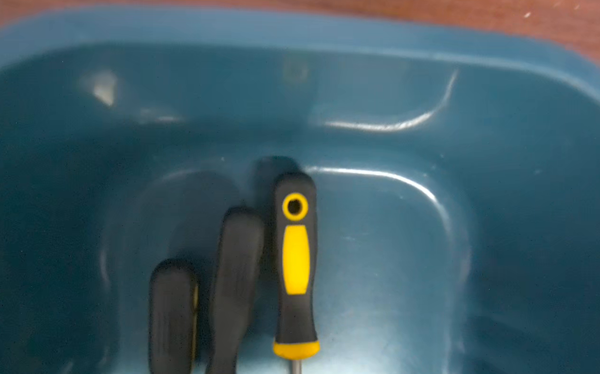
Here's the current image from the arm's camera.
The distance from the camera to the spot at column 182, row 367 comes out to 10.3 centimeters.
The distance from the camera to the spot at column 582, row 85 comes out to 6.8 centimeters.
The distance from the camera to the spot at column 345, row 253 comes out to 12.4 centimeters.
The distance from the camera to the spot at column 431, row 276 comes out to 12.8 centimeters.
